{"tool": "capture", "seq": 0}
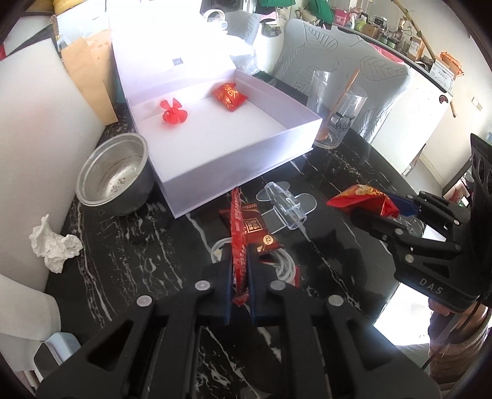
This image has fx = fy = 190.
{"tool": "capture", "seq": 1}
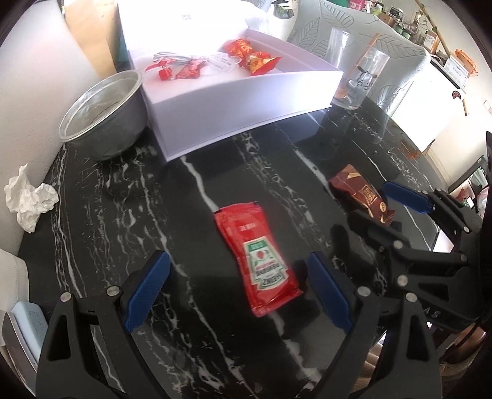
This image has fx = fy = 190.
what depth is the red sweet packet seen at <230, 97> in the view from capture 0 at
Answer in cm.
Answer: About 30.6 centimetres from the camera.
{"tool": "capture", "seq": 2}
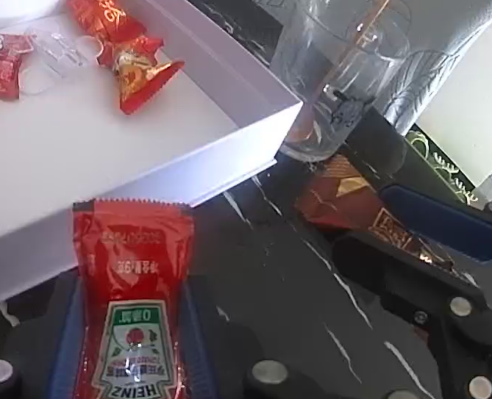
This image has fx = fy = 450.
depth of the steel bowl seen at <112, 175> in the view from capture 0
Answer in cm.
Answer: The camera is 21.0 centimetres from the steel bowl seen at <112, 175> in the view from capture 0.
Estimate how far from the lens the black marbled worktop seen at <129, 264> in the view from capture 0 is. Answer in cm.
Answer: Maybe 16.3 centimetres.
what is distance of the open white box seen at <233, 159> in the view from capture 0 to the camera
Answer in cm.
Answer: It's roughly 18.4 centimetres from the lens.
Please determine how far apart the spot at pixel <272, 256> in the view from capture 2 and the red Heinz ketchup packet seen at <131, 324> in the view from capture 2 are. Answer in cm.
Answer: approx 17.1 centimetres
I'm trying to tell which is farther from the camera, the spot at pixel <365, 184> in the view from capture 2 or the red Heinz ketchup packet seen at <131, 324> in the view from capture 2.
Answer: The spot at pixel <365, 184> in the view from capture 2, it's more distant.
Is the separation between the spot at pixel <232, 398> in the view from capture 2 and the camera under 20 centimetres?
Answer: Yep
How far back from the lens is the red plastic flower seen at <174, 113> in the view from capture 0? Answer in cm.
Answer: Around 26.9 centimetres.
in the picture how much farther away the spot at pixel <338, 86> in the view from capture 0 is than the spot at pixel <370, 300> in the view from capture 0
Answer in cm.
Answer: 8.6 centimetres more distance.
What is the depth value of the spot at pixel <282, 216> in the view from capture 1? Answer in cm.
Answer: I'd estimate 13.7 centimetres.
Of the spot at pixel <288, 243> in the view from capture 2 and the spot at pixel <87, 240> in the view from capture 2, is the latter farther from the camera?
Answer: Nope
